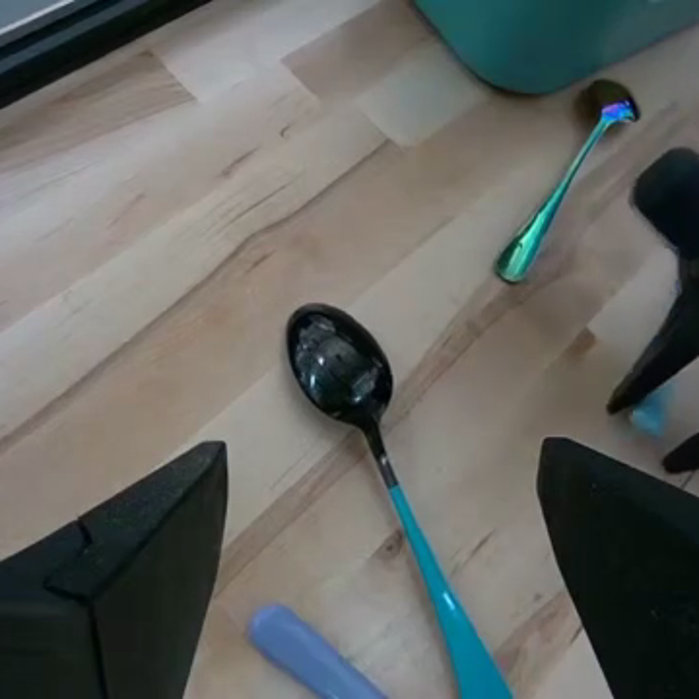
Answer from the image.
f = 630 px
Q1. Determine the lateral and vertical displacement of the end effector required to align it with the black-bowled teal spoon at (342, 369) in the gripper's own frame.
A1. In the gripper's own frame, pointing the fingers straight at the black-bowled teal spoon at (342, 369) calls for a shift of 0.004 metres left and 0.045 metres down.

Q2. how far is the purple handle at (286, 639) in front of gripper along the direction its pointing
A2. The forward distance from the fingertips along the tool axis to the purple handle at (286, 639) is 0.094 metres.

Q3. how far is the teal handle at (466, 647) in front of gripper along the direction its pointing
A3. The forward distance from the fingertips along the tool axis to the teal handle at (466, 647) is 0.103 metres.

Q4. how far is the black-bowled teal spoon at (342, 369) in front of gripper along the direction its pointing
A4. The forward distance from the fingertips along the tool axis to the black-bowled teal spoon at (342, 369) is 0.162 metres.

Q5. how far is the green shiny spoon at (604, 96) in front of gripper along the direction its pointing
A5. The forward distance from the fingertips along the tool axis to the green shiny spoon at (604, 96) is 0.311 metres.

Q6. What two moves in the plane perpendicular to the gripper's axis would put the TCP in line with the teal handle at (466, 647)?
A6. The alignment correction needed for the teal handle at (466, 647) in the gripper's frame is 0.046 metres right and 0.143 metres down.

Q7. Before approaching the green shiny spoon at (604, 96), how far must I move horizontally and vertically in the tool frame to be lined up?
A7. To line the gripper up with the green shiny spoon at (604, 96) in its own frame, it should move 0.155 metres right and 0.074 metres up.

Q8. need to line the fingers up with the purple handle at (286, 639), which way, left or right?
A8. In this image, the purple handle at (286, 639) sits on the gripper's left.

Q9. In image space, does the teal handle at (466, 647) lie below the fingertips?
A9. Yes.

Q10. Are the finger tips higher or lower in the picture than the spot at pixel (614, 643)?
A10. The finger tips are higher in the picture.

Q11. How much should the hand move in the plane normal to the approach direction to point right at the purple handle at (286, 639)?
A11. To line the gripper up with the purple handle at (286, 639) in its own frame, it should move 0.026 metres left and 0.131 metres down.

